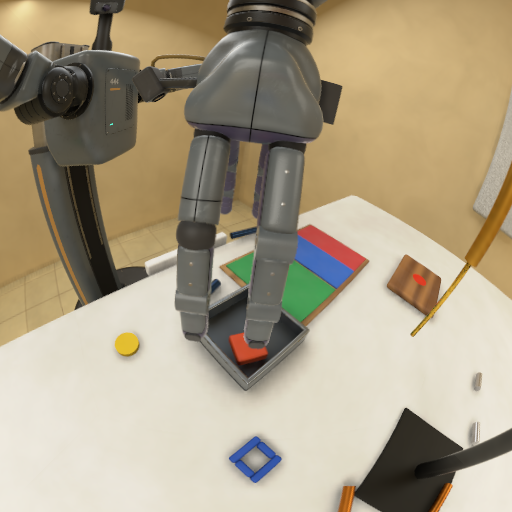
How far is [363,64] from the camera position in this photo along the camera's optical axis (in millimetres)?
1114

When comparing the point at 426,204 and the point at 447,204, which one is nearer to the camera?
the point at 447,204

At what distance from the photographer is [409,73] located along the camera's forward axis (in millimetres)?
935

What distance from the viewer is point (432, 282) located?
1.624ft

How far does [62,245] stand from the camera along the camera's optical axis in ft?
1.99

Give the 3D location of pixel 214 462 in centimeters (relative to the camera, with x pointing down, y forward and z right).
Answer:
(23.6, 19.0, -4.7)

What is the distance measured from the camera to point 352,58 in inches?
44.90

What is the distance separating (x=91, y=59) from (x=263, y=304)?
0.60 m

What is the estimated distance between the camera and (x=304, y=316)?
376mm

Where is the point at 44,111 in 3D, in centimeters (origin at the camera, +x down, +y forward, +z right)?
(-25.8, 23.4, -37.7)

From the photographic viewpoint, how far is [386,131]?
124.5 cm

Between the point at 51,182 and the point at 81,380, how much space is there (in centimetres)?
58.3

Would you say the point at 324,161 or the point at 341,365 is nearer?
the point at 341,365

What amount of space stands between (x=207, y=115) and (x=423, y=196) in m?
1.63

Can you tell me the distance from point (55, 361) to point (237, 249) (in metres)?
0.42

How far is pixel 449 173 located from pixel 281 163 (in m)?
1.58

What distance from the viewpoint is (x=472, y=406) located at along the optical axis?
236 millimetres

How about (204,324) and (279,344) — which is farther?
(279,344)

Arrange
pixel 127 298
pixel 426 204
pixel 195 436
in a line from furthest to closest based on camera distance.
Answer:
pixel 426 204
pixel 127 298
pixel 195 436

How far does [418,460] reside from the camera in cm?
17.9

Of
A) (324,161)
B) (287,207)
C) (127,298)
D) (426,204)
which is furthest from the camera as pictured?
(324,161)

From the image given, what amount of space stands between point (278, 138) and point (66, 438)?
1.260 ft

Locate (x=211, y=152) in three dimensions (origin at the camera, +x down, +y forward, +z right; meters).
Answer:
(-0.055, 0.113, -0.023)
